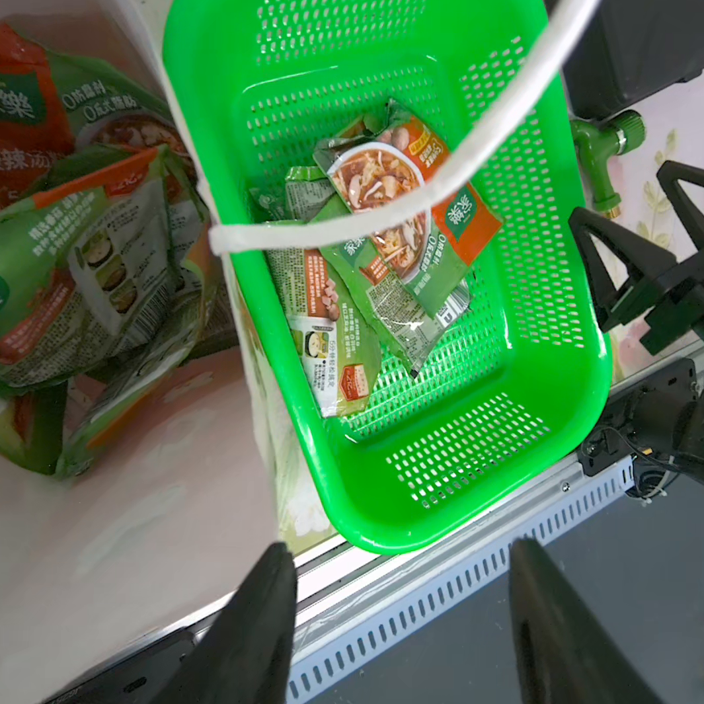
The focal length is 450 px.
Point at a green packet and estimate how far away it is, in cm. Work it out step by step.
Position in the image: (47, 289)
Opposite edges: (20, 200), (99, 365)
Apparent size = √((99 − 20)² + (365 − 200)²) = 183 px
Real size ≈ 8.9 cm
Distance = focal length × real size ÷ apparent size = 450 × 8.9 ÷ 183 = 21.9 cm
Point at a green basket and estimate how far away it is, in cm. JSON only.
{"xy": [307, 30], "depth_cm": 31.1}
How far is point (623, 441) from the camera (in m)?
0.523
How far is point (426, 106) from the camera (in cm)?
39.5
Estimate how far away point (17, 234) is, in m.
0.188
